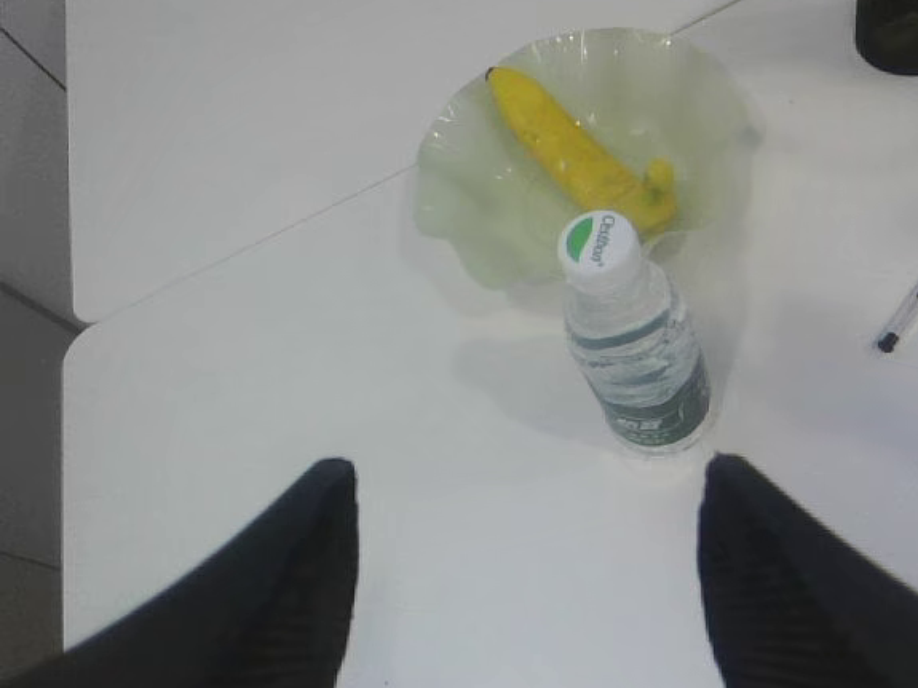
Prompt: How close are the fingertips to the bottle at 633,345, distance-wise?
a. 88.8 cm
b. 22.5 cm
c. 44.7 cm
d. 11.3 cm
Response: b. 22.5 cm

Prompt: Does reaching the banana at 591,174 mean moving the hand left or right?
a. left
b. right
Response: b. right

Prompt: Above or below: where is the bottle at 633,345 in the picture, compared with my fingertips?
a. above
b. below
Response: a. above

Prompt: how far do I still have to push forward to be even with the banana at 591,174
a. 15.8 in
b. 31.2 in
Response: a. 15.8 in

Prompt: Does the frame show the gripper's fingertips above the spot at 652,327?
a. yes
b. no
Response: b. no

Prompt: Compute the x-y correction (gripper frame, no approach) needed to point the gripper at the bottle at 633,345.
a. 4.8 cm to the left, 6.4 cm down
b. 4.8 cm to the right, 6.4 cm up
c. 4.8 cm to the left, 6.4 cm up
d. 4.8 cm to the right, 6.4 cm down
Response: d. 4.8 cm to the right, 6.4 cm down

